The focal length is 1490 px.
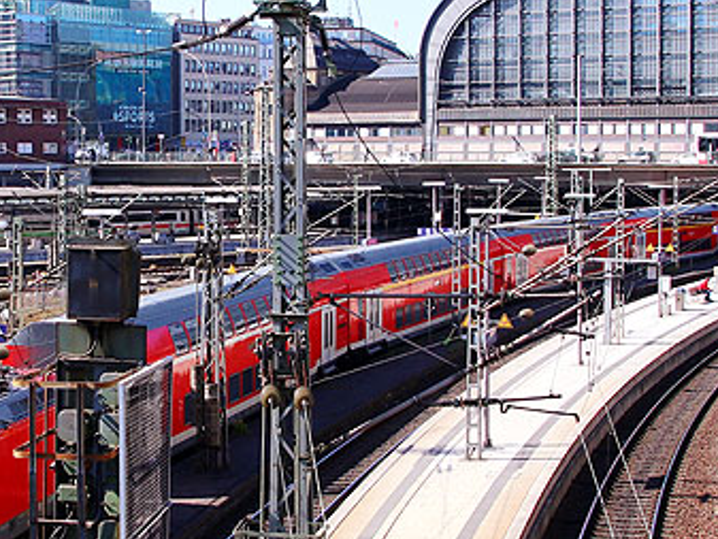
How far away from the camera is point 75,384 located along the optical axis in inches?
446

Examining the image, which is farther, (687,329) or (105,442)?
(687,329)

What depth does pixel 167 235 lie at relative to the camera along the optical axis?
246 ft

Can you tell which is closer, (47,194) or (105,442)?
(105,442)

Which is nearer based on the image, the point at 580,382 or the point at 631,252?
the point at 580,382

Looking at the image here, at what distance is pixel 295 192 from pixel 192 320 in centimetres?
1756

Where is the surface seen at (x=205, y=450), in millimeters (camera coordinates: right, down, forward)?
(-3120, 3660, 30187)

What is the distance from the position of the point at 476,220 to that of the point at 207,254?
35.4 ft

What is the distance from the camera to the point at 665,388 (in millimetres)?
43555

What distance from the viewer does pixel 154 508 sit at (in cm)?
1272

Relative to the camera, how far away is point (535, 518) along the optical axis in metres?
25.6

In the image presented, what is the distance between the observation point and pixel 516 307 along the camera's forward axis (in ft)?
185

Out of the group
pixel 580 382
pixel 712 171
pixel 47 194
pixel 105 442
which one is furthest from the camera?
pixel 712 171

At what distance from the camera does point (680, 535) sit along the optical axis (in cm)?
2670

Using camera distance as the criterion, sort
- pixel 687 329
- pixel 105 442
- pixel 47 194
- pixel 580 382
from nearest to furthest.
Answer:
pixel 105 442 < pixel 580 382 < pixel 687 329 < pixel 47 194

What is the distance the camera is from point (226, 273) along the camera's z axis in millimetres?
38851

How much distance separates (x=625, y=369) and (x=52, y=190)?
114ft

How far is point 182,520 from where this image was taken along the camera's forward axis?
25962mm

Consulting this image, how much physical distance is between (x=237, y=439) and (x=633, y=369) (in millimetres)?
14383

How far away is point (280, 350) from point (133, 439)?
3013 millimetres

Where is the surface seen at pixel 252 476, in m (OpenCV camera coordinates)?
(-2.11, 4.05, 29.42)

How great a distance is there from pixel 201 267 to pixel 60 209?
17285mm

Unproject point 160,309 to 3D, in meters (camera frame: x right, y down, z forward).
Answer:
(-4.09, 0.84, 30.55)
